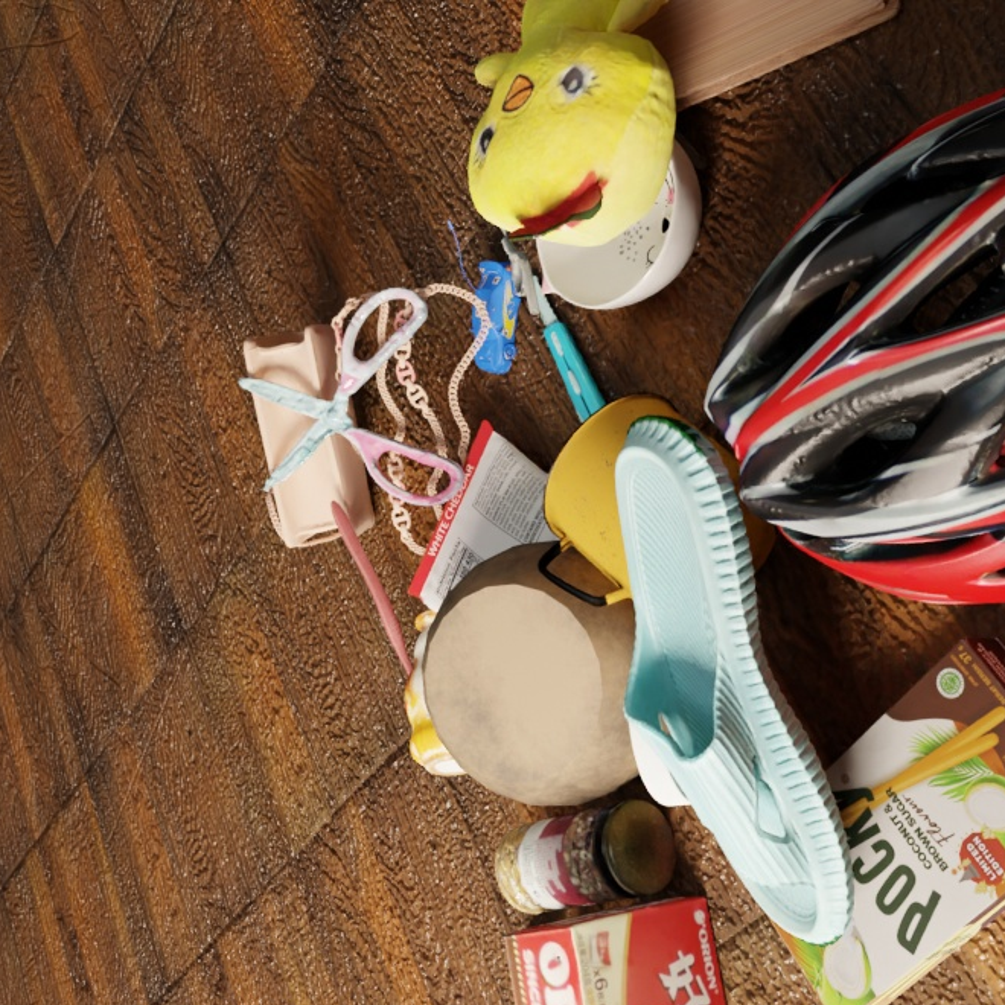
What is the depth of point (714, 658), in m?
0.646
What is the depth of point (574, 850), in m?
0.820
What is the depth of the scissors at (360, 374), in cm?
93.2
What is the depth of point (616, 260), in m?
0.811
